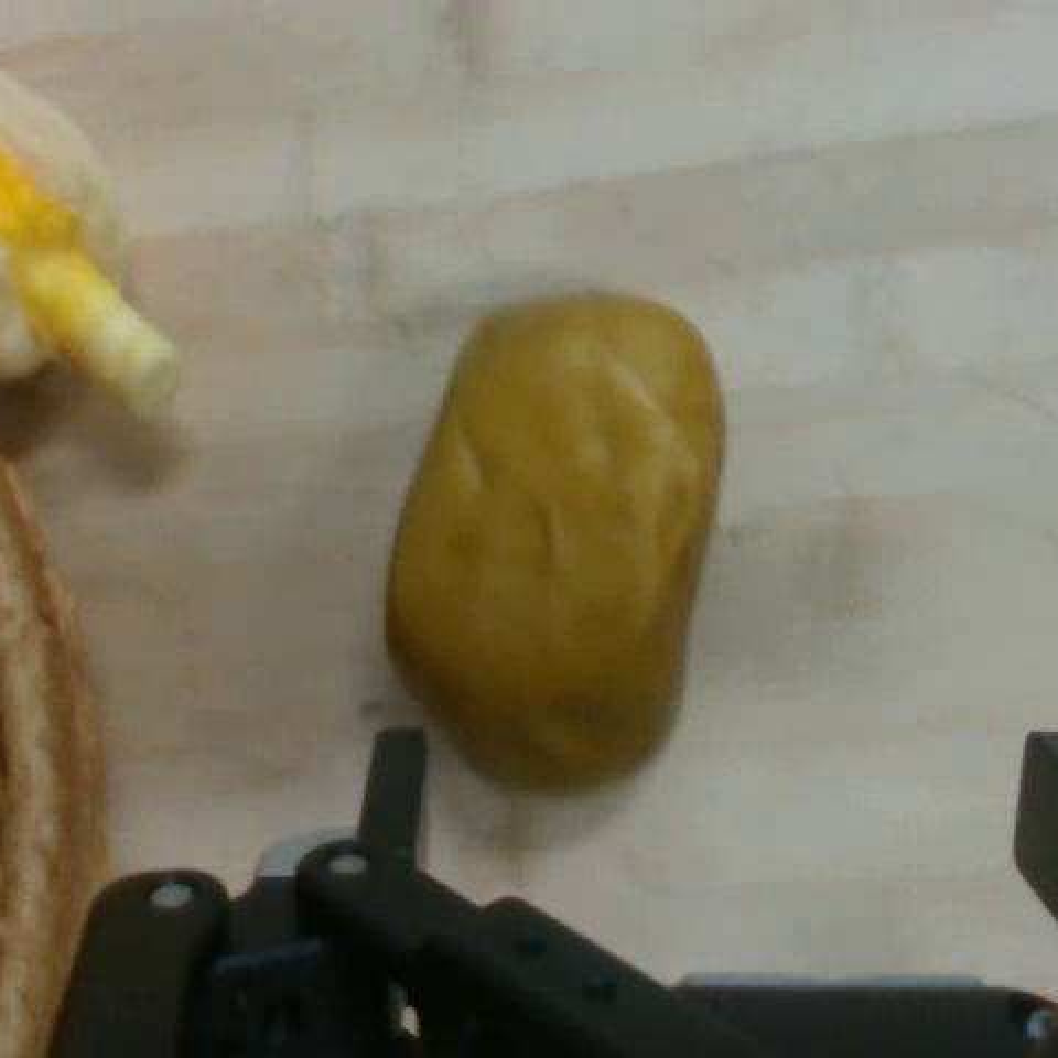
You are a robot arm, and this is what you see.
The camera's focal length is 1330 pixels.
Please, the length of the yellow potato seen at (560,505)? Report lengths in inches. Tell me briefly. Around 3.6 inches long.
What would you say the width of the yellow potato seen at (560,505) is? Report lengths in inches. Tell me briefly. Approximately 2.1 inches.
